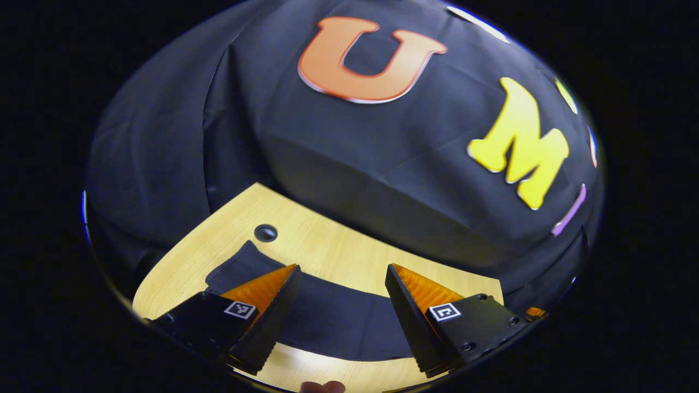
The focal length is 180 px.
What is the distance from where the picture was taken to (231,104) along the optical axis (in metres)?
0.355

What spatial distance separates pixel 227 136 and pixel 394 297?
611 mm

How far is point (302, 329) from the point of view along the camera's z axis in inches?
8.19

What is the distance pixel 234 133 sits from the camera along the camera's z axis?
1.371 feet

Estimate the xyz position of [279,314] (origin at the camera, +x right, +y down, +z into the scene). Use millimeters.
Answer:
(-43, 81, 81)

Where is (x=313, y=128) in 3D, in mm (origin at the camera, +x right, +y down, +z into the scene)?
(-80, -182, 356)

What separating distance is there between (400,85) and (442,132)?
0.142 m

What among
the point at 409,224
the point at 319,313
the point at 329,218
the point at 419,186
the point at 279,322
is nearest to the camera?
the point at 279,322

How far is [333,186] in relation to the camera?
426 mm

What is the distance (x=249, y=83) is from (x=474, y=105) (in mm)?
548

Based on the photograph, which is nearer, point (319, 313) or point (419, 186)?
point (319, 313)

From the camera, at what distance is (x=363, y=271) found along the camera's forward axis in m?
0.372

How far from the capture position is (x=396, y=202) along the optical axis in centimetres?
41.0

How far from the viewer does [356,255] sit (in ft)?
1.332

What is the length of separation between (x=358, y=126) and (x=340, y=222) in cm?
29.8

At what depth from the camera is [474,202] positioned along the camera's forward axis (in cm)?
35.8

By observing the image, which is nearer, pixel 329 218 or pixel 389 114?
pixel 389 114

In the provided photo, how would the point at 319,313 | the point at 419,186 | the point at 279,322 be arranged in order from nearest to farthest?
the point at 279,322 → the point at 319,313 → the point at 419,186

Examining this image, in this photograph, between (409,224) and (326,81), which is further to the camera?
(409,224)

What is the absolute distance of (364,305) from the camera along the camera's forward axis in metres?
0.290

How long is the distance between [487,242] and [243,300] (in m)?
0.616

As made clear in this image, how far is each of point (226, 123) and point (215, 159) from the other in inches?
6.10

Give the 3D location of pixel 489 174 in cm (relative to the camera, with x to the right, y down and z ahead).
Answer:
(33.9, -6.9, 31.7)
